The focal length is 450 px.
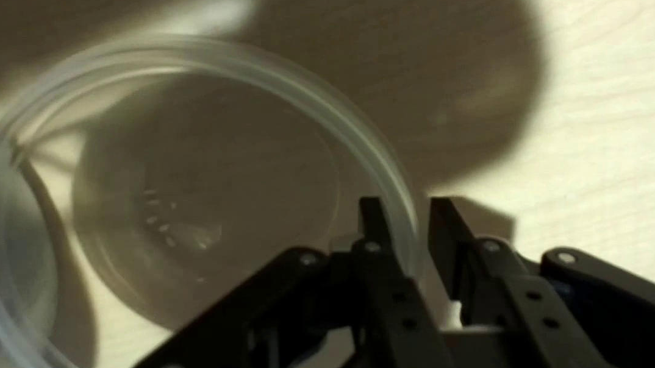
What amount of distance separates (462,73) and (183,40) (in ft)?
0.408

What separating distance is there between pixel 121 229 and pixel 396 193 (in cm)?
13.1

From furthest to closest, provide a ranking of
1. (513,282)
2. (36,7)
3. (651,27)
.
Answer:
(651,27) → (36,7) → (513,282)

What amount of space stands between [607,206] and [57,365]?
0.969 feet

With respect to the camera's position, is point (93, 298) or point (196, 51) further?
point (93, 298)

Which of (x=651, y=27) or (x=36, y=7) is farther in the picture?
(x=651, y=27)

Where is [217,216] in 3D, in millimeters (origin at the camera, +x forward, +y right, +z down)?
(214, -53, 16)

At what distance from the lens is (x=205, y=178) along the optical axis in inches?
8.14

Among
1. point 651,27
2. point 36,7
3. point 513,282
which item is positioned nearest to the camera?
point 513,282

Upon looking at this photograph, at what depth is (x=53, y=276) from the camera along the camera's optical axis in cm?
21.7

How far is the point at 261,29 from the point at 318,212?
3.46 inches

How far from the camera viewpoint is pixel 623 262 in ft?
0.819

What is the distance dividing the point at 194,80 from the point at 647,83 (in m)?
0.213

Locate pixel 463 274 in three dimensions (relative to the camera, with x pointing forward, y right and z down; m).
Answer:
(0.131, 0.039, 0.026)

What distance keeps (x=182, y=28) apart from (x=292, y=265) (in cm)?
12.3

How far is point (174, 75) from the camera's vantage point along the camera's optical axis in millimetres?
189

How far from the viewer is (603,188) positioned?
0.767ft

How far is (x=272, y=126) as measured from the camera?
0.660 ft

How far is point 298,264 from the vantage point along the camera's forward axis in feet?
0.397

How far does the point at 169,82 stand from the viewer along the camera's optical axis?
19.0 cm

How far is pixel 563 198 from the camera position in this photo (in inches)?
9.20

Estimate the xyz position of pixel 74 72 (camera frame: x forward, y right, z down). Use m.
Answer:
(0.185, -0.106, -0.047)
